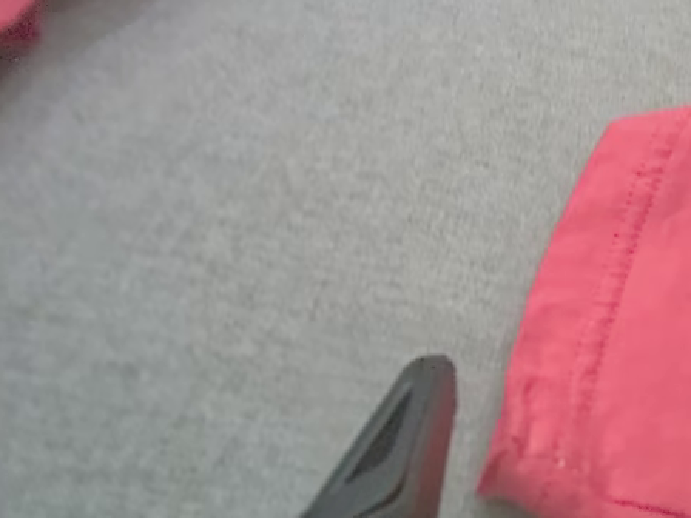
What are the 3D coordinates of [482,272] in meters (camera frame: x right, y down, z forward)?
(0.027, 0.002, 0.155)

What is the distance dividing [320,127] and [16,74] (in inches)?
2.57

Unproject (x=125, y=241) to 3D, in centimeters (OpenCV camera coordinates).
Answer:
(-3.9, -0.3, 16.1)

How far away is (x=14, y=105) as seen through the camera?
189mm

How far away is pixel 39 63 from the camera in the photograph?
20.1cm

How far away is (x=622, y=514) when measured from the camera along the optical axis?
4.47 inches

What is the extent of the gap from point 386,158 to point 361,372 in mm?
60

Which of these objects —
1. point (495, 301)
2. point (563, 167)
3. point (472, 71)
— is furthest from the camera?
point (472, 71)

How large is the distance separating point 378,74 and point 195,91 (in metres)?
0.044

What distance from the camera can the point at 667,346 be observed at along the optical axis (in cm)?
13.8

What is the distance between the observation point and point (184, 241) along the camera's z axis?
161 millimetres

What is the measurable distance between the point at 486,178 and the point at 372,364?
0.059 metres

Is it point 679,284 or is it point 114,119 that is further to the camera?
point 114,119

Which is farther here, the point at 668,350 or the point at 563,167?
the point at 563,167

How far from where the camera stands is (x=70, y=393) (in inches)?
5.42

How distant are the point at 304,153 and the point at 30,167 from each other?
0.052 m

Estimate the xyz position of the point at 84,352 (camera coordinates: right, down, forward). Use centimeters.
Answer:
(-4.1, 1.6, 14.3)

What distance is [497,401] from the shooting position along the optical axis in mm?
134

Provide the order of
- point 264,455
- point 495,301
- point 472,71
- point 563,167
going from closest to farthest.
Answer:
point 264,455 → point 495,301 → point 563,167 → point 472,71

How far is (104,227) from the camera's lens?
16.3 cm

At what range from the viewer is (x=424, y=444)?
0.088 m

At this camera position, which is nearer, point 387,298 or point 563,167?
point 387,298

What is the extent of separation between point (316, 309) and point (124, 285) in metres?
0.033
